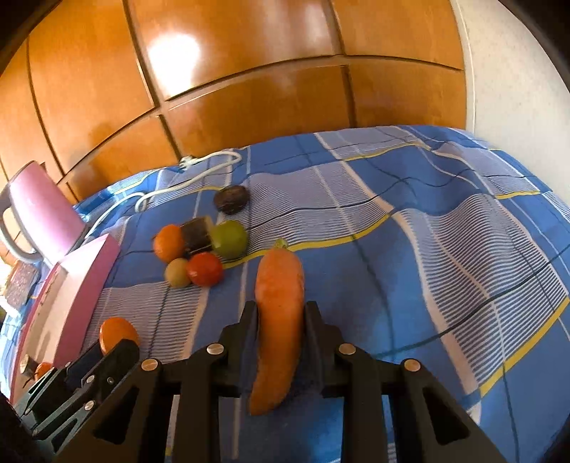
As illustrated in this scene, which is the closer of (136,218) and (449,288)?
(449,288)

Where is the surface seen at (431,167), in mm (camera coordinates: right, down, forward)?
(204, -108, 228)

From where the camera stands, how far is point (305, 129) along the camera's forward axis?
40.8cm

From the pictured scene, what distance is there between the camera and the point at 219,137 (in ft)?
1.322

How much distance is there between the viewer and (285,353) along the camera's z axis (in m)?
0.101

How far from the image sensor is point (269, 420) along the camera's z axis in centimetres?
8.9

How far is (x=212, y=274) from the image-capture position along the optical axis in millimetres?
165

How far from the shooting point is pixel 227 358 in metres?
0.074

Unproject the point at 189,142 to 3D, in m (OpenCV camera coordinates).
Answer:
(-0.192, -0.225, 0.400)

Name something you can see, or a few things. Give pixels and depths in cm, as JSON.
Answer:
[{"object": "carrot", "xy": [280, 313], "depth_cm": 10.8}]

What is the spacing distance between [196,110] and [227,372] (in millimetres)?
456

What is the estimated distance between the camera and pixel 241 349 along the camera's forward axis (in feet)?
0.256

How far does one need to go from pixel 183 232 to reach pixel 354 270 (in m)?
0.153

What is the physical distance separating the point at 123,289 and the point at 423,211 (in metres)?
0.322

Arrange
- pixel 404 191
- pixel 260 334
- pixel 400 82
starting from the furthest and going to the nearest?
pixel 400 82
pixel 404 191
pixel 260 334

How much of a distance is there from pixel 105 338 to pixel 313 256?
17.2 cm

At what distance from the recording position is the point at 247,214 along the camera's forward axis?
237mm

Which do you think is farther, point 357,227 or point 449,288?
point 357,227
